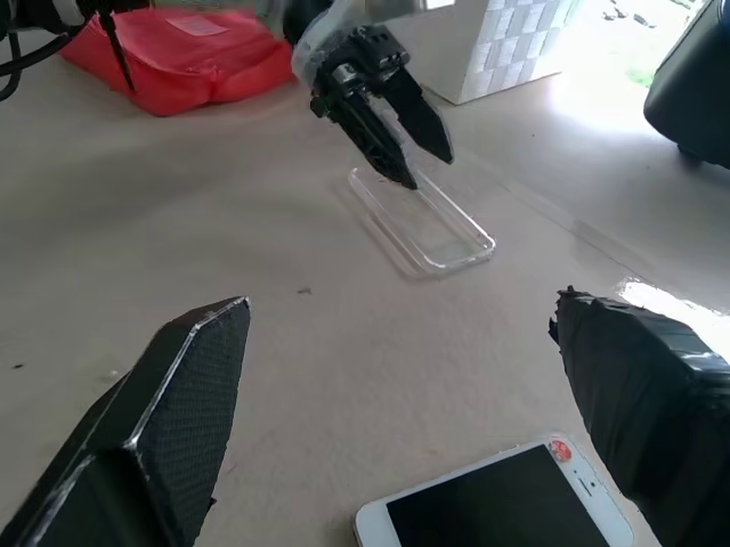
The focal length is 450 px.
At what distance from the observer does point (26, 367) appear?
22.2cm

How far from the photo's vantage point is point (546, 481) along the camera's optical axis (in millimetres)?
206

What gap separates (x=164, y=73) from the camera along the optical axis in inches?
14.88

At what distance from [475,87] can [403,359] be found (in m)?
0.335

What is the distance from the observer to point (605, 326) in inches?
3.19

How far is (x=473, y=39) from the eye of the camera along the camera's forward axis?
1.384 feet

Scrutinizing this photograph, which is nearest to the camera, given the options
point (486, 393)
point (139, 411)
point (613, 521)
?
point (139, 411)

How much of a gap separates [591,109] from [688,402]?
0.517 metres

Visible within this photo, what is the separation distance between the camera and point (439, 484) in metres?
0.203

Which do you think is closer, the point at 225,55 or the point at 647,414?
the point at 647,414

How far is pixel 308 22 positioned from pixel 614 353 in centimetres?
28.5

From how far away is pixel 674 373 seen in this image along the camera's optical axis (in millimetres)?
64

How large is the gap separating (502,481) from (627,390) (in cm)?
15.4

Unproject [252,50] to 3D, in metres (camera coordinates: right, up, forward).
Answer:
(-0.101, 0.212, 0.423)

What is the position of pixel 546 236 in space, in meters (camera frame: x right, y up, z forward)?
(0.141, 0.028, 0.335)

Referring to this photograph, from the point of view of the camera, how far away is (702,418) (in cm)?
5.9

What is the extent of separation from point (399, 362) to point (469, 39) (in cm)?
32.9

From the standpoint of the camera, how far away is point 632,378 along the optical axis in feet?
0.237

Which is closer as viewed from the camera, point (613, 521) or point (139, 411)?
point (139, 411)

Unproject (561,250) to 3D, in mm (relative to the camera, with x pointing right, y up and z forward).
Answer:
(148, 17, 326)

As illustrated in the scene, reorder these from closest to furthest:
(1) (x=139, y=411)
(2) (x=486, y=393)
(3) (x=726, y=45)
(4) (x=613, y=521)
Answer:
(1) (x=139, y=411) < (4) (x=613, y=521) < (2) (x=486, y=393) < (3) (x=726, y=45)

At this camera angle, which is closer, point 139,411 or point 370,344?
point 139,411

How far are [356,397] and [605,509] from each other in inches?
4.91
